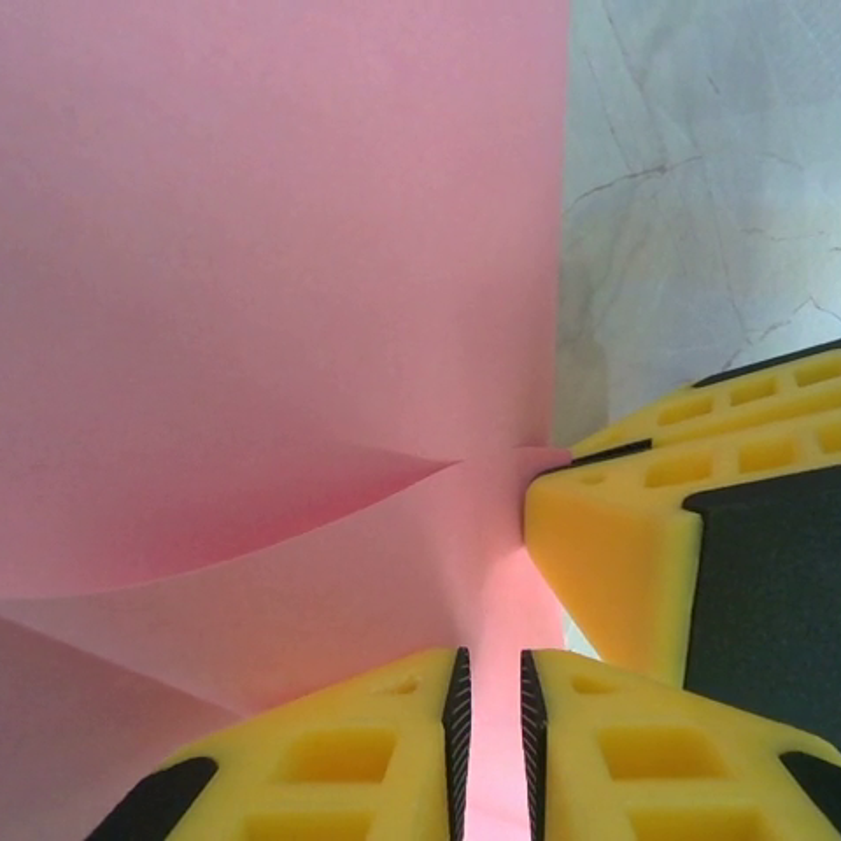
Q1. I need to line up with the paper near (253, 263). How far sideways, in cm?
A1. left 2.8 cm

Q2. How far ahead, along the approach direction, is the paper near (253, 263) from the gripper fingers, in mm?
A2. 12 mm

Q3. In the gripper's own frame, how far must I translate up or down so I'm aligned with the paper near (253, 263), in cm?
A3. up 5.4 cm

